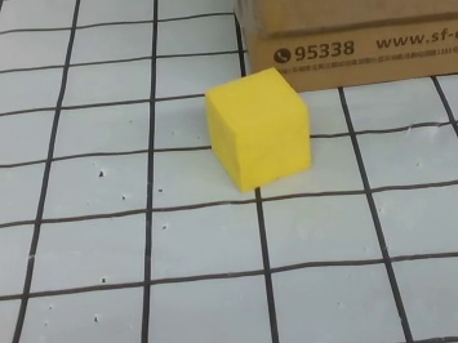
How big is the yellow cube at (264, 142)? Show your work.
Physical size ≈ 4.8 cm
Opposite edges: (243, 79), (277, 178)
Size in the image = √((277 − 243)² + (178 − 79)²) = 105 px
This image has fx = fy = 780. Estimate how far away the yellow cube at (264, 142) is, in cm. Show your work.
Distance = focal length × physical size ÷ size in the image = 780 × 4.8 ÷ 105 = 35.7 cm
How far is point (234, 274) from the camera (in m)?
0.320
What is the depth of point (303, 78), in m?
0.400
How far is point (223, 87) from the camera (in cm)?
35.6
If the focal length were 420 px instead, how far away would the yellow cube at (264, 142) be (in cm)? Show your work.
Distance = focal length × physical size ÷ size in the image = 420 × 4.8 ÷ 105 = 19.2 cm
